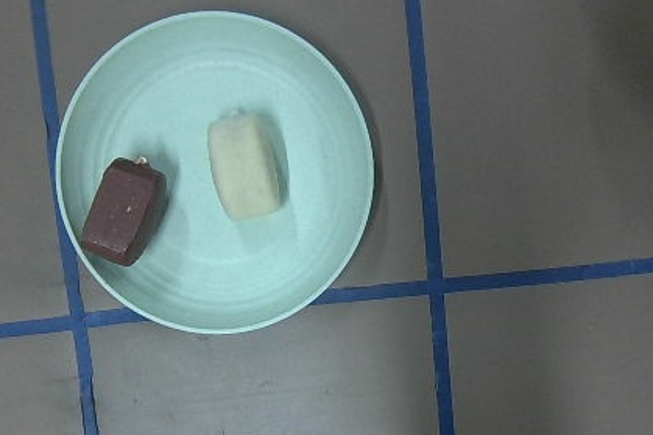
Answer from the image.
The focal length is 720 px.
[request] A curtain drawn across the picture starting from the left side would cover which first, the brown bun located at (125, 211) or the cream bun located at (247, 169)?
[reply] the brown bun
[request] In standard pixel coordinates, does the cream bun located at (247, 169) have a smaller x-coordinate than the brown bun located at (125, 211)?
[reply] no
